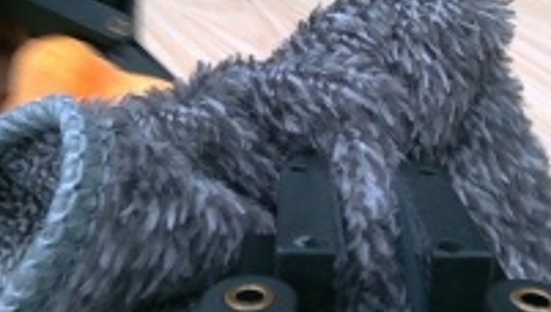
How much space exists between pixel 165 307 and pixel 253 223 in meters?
0.02

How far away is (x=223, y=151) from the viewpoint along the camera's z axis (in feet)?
0.33

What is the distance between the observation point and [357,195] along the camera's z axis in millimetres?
89

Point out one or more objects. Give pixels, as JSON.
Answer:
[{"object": "grey fuzzy cloth", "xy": [267, 171]}]

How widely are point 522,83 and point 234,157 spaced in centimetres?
26.6

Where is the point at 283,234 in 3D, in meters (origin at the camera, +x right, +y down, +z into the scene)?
(0.001, 0.010, 0.077)

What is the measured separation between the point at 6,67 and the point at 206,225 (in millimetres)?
149

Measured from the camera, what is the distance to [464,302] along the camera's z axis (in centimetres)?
7.4

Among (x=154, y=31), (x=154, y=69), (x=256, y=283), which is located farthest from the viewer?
(x=154, y=31)

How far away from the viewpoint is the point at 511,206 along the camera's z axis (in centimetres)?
10.1

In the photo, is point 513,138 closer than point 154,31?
Yes

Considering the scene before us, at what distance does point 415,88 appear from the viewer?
10.6 centimetres

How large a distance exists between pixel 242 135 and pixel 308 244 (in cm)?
3.4

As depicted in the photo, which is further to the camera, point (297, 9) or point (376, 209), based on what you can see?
point (297, 9)

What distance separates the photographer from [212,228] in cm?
9.2

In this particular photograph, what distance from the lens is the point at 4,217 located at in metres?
0.10

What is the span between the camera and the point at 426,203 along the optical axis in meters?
0.08

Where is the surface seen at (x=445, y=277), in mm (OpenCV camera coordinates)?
(21, 15, 73)
